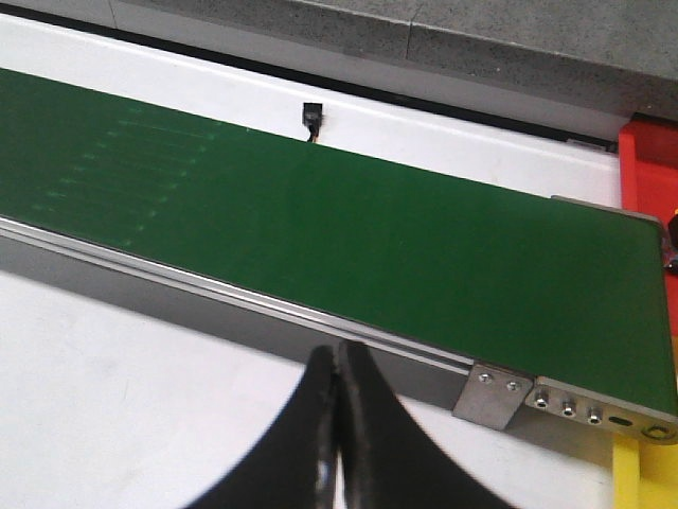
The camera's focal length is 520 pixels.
depth check: pixel (220,293) vs pixel (172,136), which is farther Answer: pixel (172,136)
How far from the camera would you say pixel (575,423) is? Answer: 342 millimetres
Calculate the distance from pixel (220,293) to pixel (575,423). Answer: 244 millimetres
Compare the depth of pixel (632,70) and pixel (266,260). Which is farther? Answer: pixel (632,70)
Range to pixel (190,196)? Answer: 370 millimetres
